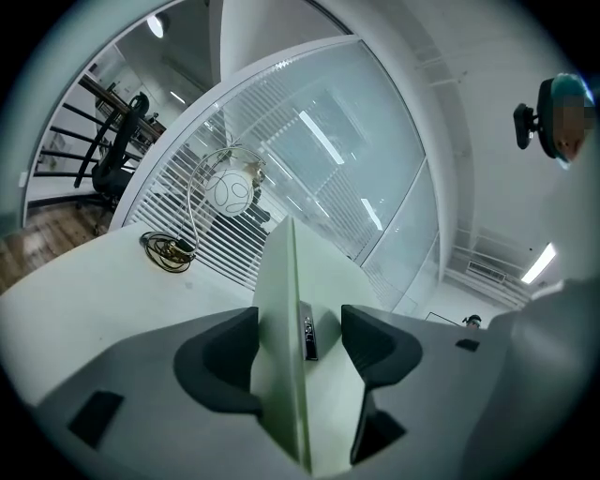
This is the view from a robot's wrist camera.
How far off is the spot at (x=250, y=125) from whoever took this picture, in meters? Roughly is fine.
0.41m.
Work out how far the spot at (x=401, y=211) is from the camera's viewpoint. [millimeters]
877mm.
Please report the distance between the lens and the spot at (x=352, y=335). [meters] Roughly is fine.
0.07m.
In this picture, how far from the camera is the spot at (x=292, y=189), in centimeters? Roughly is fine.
55cm.
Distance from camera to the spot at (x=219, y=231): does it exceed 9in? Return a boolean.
True
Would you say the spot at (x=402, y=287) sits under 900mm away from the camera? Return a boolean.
False
